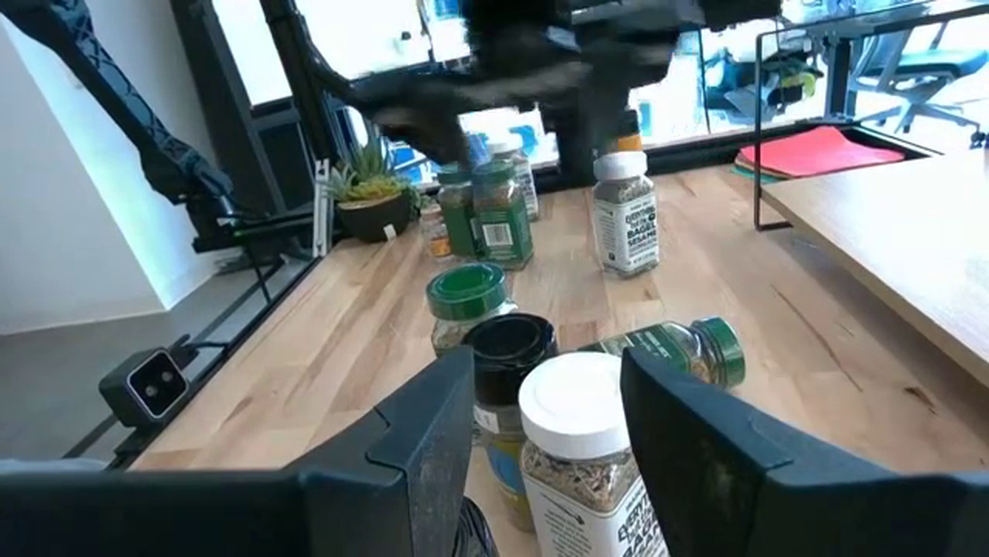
To line up with the green-lidded jar near (469, 299), does the gripper go right or left?
left
In reach or out of reach: with a 6 centimetres straight-line reach from the fingertips, is the black-lidded jar near (513, 341) within reach? Reply YES or NO.
NO.
